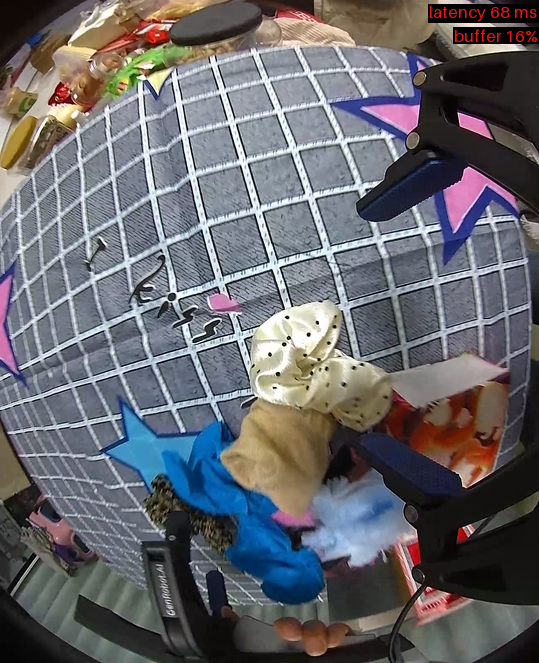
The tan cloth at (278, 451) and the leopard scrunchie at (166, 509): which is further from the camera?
the leopard scrunchie

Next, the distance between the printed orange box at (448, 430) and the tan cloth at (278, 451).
0.106 m

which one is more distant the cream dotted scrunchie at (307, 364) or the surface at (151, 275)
the surface at (151, 275)

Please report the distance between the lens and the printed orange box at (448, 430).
0.126 m

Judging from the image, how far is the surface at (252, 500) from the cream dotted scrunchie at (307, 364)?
0.099 m

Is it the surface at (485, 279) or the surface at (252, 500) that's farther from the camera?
the surface at (485, 279)

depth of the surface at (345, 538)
0.128 m

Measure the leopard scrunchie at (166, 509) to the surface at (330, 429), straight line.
0.179 m

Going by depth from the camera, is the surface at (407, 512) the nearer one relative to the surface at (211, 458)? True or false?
true

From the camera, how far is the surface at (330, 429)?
0.159 m

